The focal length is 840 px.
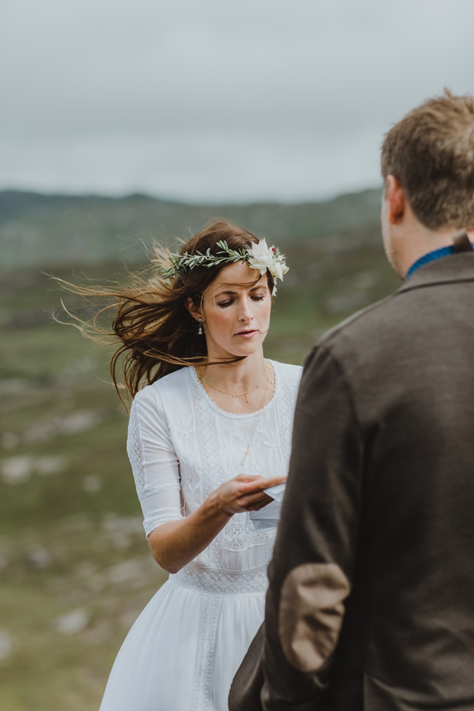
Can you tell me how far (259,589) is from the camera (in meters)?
4.93

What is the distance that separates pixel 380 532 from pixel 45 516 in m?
46.0

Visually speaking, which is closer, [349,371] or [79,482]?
[349,371]

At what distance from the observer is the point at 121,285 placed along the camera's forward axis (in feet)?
20.0

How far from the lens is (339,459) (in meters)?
2.58

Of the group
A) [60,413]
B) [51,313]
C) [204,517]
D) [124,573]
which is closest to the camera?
[204,517]

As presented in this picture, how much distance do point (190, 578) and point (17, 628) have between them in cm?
2700

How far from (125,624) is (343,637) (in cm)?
2627

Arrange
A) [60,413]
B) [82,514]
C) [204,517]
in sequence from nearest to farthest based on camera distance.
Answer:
[204,517]
[82,514]
[60,413]

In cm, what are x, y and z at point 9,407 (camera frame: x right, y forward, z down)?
(-2109, 7819, 486)

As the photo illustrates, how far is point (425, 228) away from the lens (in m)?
2.71

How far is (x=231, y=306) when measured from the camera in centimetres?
524

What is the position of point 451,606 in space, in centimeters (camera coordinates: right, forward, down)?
(67, 263, 78)

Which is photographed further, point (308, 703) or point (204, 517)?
point (204, 517)

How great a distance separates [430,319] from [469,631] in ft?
3.27

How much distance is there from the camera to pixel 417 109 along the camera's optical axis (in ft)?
9.09

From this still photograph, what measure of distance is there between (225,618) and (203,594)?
0.66ft

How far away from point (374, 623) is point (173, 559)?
1999 millimetres

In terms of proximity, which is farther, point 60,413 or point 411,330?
point 60,413

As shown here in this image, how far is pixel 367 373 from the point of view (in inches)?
100

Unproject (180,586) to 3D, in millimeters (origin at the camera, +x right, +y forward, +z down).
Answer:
(-335, 5023, 1378)

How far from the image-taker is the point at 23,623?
30000 millimetres

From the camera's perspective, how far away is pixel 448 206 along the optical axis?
2.65 m
